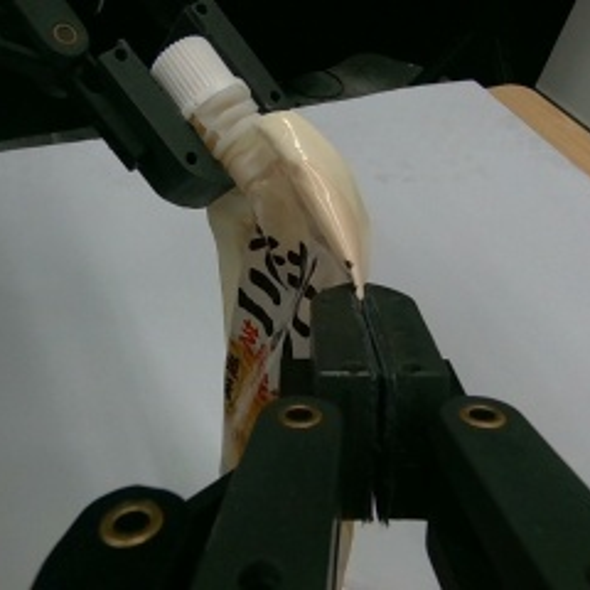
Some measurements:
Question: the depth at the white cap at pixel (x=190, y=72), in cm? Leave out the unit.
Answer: 12.6

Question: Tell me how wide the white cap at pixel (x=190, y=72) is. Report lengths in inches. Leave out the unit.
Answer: 0.6

